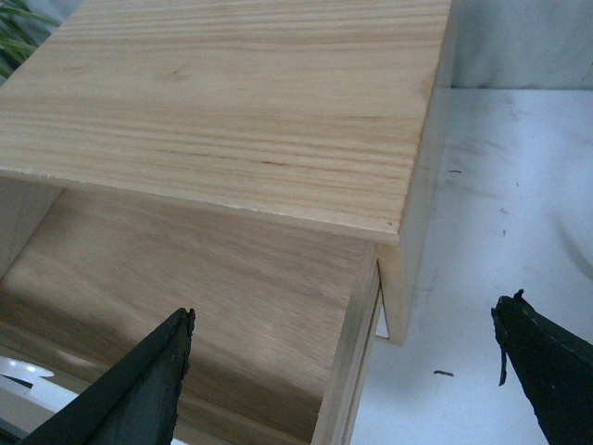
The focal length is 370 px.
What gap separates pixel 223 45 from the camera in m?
0.264

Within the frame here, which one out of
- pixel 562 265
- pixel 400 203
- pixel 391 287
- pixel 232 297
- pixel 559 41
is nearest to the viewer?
pixel 400 203

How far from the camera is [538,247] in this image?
0.349 m

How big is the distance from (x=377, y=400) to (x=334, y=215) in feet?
0.724

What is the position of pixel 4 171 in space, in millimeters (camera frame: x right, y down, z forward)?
(-205, -39, 255)

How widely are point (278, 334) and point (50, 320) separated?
0.212 metres

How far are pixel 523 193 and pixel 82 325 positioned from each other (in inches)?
17.37

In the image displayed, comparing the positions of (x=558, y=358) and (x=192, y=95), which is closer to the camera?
(x=558, y=358)

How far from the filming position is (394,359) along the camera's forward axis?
1.075 ft

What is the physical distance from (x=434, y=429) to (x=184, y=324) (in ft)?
0.913

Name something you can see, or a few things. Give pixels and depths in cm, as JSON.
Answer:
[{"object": "cabinet", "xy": [242, 93], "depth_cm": 22.8}]

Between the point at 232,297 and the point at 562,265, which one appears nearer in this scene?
the point at 232,297

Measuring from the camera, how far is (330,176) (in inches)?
6.95

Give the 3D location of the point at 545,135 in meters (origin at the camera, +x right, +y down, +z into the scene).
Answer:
(0.278, -0.102, 0.410)

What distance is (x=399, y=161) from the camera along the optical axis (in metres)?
0.171

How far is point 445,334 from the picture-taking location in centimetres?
32.9

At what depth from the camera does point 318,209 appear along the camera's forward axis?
0.168 metres

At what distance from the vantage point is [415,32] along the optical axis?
219 millimetres
